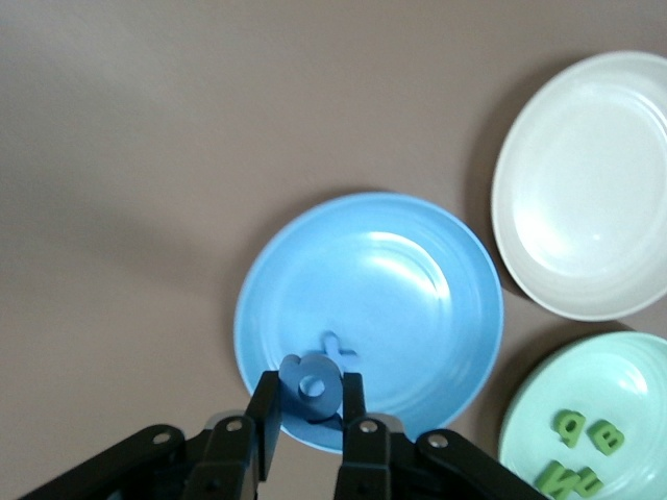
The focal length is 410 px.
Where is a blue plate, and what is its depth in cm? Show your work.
Pixel: (396, 291)
Endpoints: (249, 270), (501, 342)
Size in pixels = √((501 − 249)² + (342 − 270)²) = 262 px
True size ≈ 19.4 cm
Depth = focal length × true size ÷ size in pixels = 410 × 19.4 ÷ 262 = 30.4 cm
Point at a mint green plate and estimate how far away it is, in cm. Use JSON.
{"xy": [625, 375], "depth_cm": 36.0}
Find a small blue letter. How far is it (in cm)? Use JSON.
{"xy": [313, 383], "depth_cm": 15.0}
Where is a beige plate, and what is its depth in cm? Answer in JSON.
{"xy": [585, 186], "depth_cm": 31.9}
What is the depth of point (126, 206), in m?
0.269
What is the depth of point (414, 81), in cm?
28.4
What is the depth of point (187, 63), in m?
0.259
